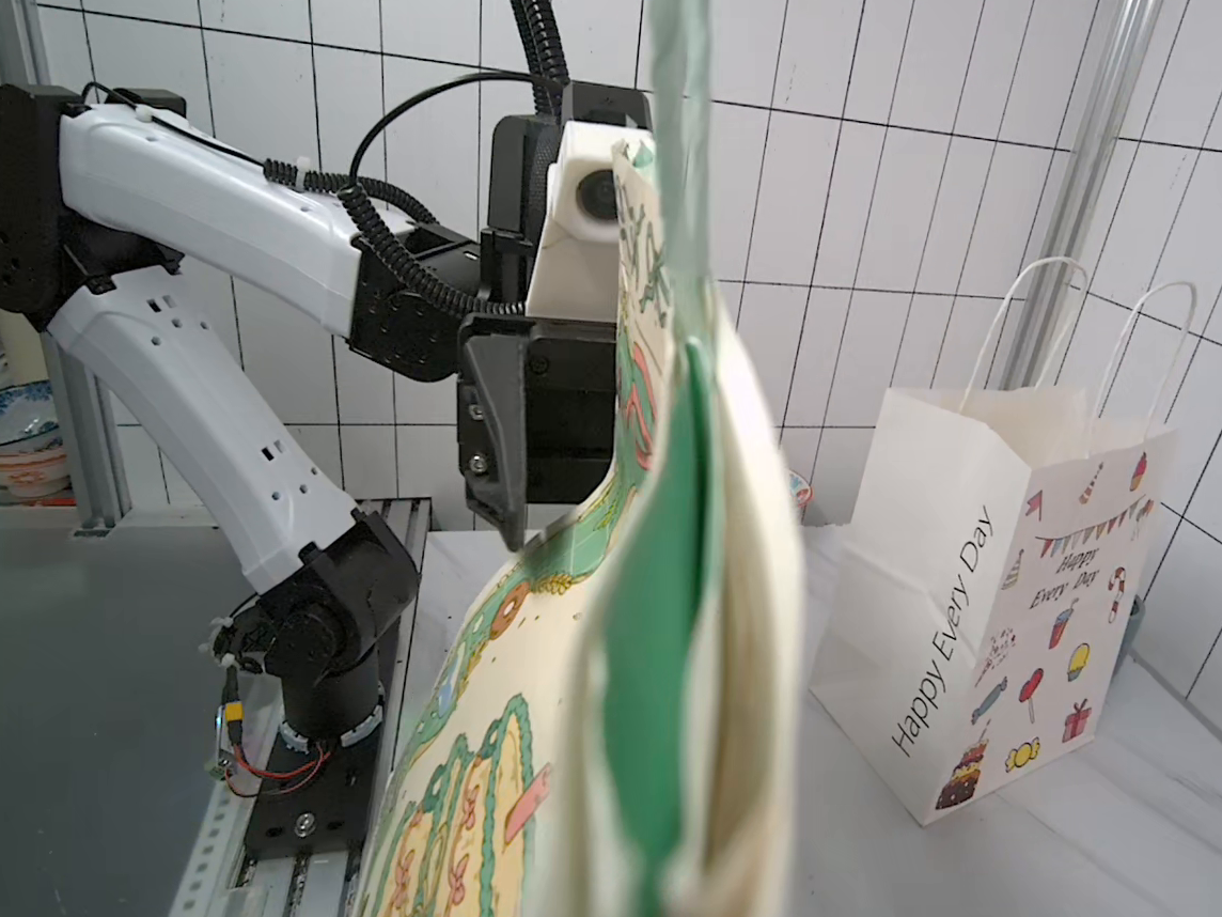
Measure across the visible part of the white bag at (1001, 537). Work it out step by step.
Physical span ≈ 23.0 cm
Edges: (857, 497), (1138, 576)
Span in pixels = √((1138 - 857)² + (576 - 497)²) = 292 px
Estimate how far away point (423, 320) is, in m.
0.368
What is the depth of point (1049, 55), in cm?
76.7
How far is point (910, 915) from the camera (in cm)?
45.9
